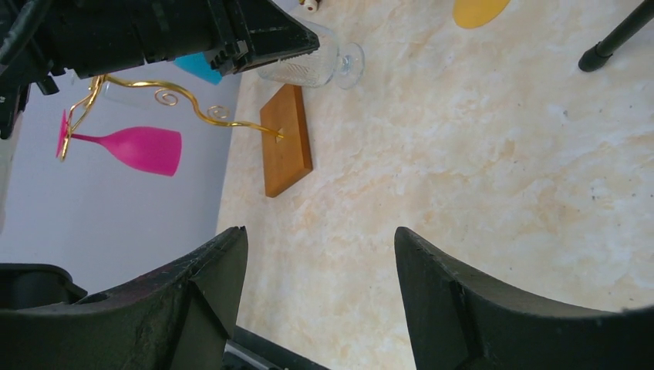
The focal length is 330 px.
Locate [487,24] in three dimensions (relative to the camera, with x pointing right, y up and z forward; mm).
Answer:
(188, 190, 386)

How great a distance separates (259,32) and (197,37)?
0.173 feet

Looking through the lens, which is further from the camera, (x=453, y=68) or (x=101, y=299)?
(x=453, y=68)

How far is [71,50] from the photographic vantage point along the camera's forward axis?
0.725ft

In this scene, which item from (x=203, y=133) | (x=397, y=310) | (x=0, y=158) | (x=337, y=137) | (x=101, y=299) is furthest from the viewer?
(x=203, y=133)

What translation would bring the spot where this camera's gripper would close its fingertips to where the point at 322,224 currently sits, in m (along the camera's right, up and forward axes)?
(-0.003, -0.039, 0.379)

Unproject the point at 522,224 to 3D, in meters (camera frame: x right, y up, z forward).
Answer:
(0.186, -0.036, 0.315)

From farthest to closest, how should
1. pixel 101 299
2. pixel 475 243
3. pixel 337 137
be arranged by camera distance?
pixel 337 137 → pixel 475 243 → pixel 101 299

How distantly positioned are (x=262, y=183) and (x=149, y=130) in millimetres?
232

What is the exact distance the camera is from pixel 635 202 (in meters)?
0.258

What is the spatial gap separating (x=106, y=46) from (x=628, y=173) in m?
0.409

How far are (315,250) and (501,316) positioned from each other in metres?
0.479

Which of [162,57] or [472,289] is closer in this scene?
[472,289]

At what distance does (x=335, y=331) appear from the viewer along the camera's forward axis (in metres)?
0.461

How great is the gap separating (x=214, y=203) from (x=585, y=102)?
2.620 feet

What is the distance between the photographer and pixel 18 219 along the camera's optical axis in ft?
2.041

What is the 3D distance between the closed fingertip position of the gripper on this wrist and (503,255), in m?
0.250

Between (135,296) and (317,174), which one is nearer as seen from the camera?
(135,296)

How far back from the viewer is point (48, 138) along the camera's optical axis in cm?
66.1

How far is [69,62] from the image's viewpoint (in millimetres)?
224

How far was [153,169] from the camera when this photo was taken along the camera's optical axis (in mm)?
568

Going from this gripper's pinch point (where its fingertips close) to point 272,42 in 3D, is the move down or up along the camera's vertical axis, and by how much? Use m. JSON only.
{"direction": "up", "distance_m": 0.149}

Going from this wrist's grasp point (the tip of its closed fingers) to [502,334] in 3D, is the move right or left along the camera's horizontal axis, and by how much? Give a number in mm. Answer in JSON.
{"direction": "right", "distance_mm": 35}

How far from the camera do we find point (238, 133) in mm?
837

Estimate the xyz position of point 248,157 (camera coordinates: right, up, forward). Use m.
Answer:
(-0.181, 0.068, 0.771)

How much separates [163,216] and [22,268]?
45.7 cm

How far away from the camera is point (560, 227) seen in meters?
0.291
